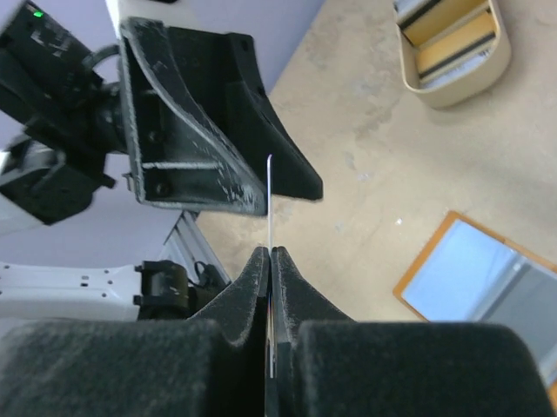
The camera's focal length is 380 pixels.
[INFO] farther target (the point at x=144, y=219, the cream tray seen at x=451, y=94): point at x=144, y=219
[INFO] depth reading for the point at x=77, y=109 (meters): 0.263
[INFO] farther of the point at x=147, y=129 and the point at x=119, y=248: point at x=119, y=248
[INFO] the point at x=202, y=191 camera range (meters): 0.206
[INFO] depth to the point at x=481, y=76 (meters): 0.378
[INFO] dist the point at x=481, y=76 to the cream tray seen at x=451, y=94 (meters): 0.033
